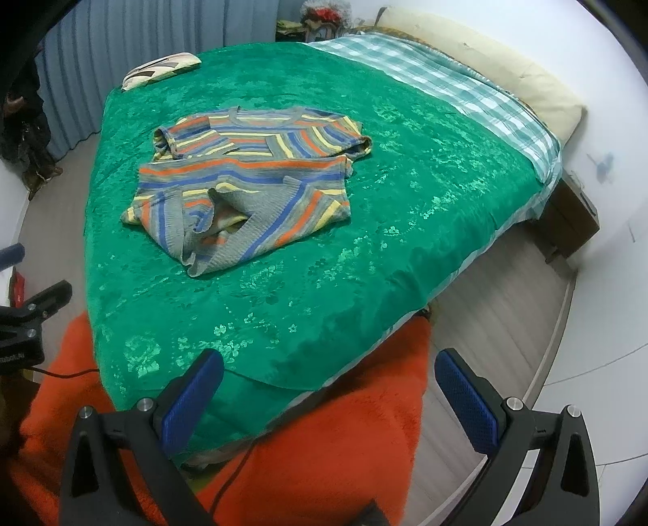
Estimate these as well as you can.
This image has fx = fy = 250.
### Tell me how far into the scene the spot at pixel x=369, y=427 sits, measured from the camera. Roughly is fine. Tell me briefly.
The z-distance from the camera to the spot at pixel x=369, y=427 is 27 centimetres.

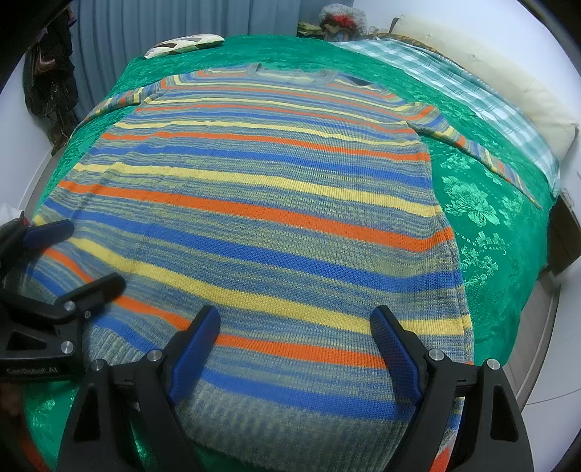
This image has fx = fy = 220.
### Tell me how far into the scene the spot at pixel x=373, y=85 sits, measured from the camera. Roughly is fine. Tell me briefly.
The z-distance from the camera to the spot at pixel x=373, y=85 is 33 centimetres.

